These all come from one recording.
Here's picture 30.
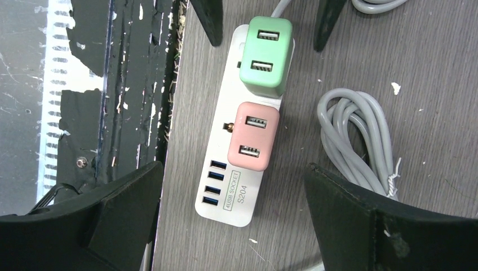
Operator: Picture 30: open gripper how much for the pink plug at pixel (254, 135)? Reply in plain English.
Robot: Probably around 1.0 inches.
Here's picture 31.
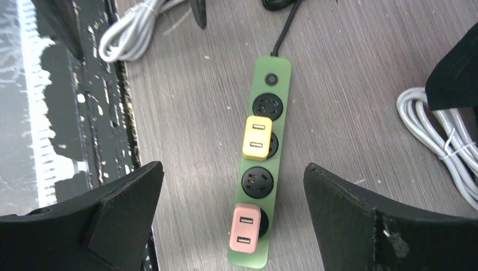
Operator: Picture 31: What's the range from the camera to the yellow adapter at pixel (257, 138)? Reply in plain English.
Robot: The camera is 9.4 inches from the yellow adapter at pixel (257, 138).
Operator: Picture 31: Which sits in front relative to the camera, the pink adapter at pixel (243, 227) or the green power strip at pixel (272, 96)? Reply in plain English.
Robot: The closer one is the pink adapter.
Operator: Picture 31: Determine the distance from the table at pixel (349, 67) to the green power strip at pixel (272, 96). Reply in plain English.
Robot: About 4.8 inches, straight-line.
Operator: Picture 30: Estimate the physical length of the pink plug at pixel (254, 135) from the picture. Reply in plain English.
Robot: Somewhere around 1.6 inches.
